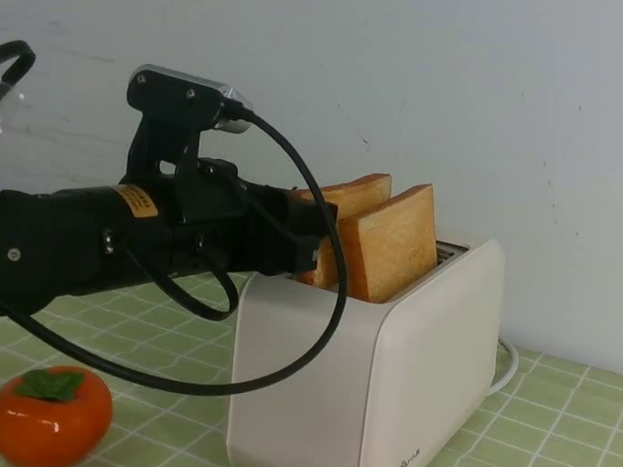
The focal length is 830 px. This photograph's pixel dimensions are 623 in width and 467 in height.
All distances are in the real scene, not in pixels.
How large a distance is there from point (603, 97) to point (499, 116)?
10.2 centimetres

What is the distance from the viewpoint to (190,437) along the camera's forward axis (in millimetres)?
687

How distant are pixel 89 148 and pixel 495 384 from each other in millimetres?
619

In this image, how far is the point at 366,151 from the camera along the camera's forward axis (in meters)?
0.887

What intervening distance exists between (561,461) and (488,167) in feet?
0.974

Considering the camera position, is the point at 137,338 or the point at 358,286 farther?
the point at 137,338

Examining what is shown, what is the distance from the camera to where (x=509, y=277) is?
0.837 meters

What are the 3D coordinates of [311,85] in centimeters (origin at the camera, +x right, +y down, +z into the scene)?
(0.1, -15.9, 90.0)

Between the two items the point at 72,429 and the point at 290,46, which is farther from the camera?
the point at 290,46

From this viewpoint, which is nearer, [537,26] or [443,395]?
[443,395]

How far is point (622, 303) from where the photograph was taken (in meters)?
0.779

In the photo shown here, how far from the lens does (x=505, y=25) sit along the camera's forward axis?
0.765 meters

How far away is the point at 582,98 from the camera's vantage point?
745 millimetres

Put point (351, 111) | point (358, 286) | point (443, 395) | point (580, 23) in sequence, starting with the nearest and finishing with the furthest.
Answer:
point (358, 286) < point (443, 395) < point (580, 23) < point (351, 111)

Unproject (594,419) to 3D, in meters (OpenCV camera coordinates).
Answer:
(0.255, 0.168, 0.727)

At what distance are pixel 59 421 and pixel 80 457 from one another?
4.2 centimetres

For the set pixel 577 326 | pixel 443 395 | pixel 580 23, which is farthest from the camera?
pixel 577 326

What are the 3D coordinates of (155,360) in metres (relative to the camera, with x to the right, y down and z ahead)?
(-0.151, 0.124, 0.820)

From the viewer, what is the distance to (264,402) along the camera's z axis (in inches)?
22.32

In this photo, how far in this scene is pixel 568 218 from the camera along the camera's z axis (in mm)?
784

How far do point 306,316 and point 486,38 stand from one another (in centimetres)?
38.0

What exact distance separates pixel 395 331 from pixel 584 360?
0.382 m

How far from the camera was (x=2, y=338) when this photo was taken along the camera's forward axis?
0.851m
